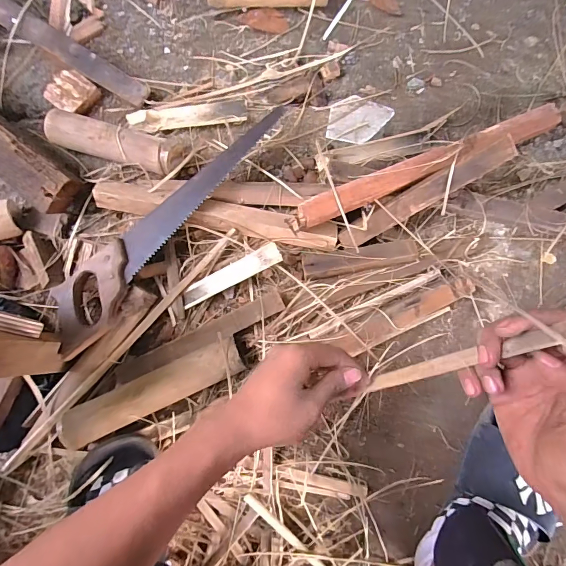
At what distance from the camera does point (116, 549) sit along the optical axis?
0.223 m

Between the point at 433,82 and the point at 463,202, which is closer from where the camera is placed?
the point at 463,202

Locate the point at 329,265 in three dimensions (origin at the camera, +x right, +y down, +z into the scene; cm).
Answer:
(6.4, -2.5, 50.5)

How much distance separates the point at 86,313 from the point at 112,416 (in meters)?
0.151

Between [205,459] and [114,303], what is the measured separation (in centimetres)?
28.1

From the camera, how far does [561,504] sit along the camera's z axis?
0.244 metres

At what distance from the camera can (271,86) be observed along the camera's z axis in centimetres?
56.0

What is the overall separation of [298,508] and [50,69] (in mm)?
760

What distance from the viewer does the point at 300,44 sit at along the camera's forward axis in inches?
22.37

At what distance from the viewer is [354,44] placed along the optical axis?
56.6 centimetres

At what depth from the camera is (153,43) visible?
0.576 m

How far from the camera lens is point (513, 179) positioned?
0.534 m

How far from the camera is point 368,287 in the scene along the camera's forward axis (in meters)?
0.512

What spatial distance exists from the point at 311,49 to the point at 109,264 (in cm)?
44.9

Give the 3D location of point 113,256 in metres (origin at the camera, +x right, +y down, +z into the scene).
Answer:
(-0.224, -0.035, 0.479)

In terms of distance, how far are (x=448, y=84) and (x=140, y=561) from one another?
672 millimetres

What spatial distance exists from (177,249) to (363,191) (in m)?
0.270

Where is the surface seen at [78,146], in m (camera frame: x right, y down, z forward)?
(-0.288, -0.192, 0.512)

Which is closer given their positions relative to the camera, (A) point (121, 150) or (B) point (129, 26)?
(A) point (121, 150)

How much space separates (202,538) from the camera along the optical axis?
493 millimetres

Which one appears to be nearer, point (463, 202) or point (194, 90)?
point (463, 202)
